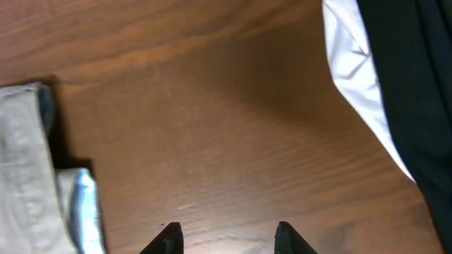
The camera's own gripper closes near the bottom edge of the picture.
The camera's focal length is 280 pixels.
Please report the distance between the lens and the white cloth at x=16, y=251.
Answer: 10.3 inches.
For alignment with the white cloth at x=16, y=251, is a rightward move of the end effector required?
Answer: No.
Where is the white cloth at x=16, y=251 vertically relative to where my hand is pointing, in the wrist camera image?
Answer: 5.2 inches down.
